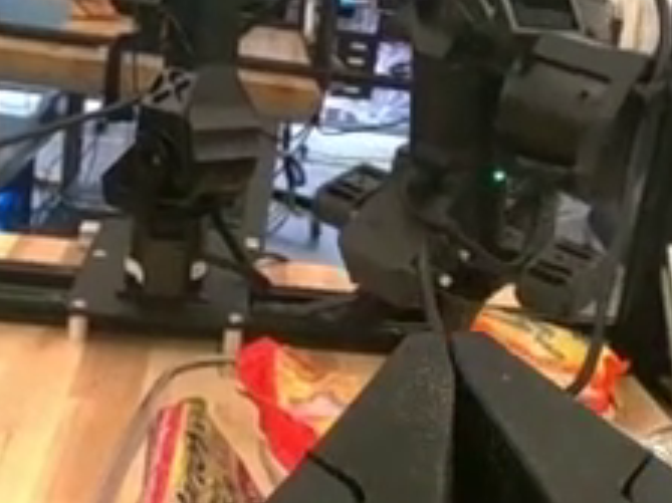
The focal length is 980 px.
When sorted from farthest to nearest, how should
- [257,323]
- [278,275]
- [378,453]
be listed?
[278,275] → [257,323] → [378,453]

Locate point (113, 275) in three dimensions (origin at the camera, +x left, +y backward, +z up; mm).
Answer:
(164, -728, -17)

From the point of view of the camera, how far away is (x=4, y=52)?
185.9 centimetres

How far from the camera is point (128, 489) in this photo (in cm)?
51.6

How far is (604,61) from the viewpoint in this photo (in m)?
0.473

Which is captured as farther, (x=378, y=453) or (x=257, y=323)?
(x=257, y=323)

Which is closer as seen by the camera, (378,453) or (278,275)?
(378,453)

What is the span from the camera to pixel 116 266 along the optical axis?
29.07 inches

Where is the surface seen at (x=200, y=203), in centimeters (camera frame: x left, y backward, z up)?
(9.5, -69.1, 3.5)

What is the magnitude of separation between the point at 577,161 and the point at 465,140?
0.065 meters

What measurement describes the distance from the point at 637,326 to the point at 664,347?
1.01 inches

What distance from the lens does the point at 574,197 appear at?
1.656 ft

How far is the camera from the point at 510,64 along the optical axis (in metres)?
0.486

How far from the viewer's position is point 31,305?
2.266 feet

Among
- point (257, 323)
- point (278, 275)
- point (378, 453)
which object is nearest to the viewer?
point (378, 453)

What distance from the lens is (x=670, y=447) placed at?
0.642m

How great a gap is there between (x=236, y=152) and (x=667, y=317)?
334 millimetres

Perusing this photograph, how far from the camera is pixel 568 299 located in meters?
0.524

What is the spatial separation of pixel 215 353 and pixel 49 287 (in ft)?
0.455

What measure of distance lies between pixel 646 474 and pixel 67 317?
2.152 feet

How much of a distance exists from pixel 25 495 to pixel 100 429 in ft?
0.261

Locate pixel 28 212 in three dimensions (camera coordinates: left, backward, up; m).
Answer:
(0.834, -2.678, 0.109)
